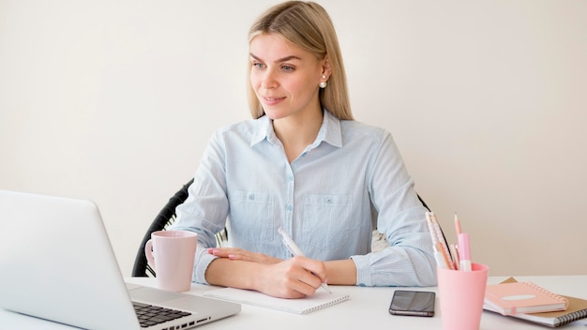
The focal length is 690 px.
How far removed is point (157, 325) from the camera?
1.00m

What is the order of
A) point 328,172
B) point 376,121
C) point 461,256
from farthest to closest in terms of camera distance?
point 376,121, point 328,172, point 461,256

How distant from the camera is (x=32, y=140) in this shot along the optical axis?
242cm

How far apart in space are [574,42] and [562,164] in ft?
1.18

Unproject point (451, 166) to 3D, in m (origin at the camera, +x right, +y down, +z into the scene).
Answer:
(0.48, 0.00, 2.10)

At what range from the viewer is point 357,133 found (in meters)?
1.84

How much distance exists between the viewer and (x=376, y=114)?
6.94 ft

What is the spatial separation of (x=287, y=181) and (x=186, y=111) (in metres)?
0.63

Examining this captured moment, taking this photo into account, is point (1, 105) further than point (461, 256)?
Yes

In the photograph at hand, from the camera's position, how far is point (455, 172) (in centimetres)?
210

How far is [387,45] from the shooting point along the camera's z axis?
2.09 metres

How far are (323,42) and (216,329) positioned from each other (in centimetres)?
95

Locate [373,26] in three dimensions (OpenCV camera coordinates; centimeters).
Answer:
(24, -42, 210)

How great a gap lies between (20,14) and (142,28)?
18.3 inches

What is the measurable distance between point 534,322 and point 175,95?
4.93ft

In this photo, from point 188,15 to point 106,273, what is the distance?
4.80ft

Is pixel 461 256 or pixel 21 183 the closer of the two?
pixel 461 256

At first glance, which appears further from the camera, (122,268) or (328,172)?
(122,268)

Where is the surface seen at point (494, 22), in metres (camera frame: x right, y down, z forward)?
(0.60, -0.42, 2.04)

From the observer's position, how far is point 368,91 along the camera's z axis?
83.4 inches

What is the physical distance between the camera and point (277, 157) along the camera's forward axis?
1810 millimetres

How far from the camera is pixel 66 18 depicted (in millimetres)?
2365

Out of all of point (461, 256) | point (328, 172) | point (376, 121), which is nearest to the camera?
point (461, 256)
